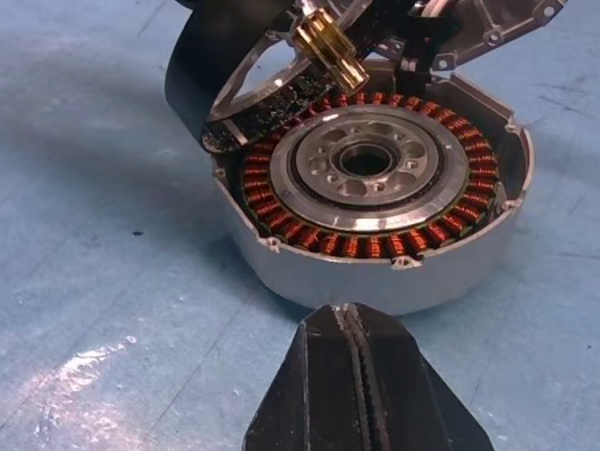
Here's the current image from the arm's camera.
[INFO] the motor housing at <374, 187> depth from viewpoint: 15.8 cm
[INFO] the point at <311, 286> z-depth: 14.7 cm
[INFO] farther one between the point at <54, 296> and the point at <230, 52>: the point at <54, 296>
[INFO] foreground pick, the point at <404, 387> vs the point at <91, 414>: the point at <404, 387>
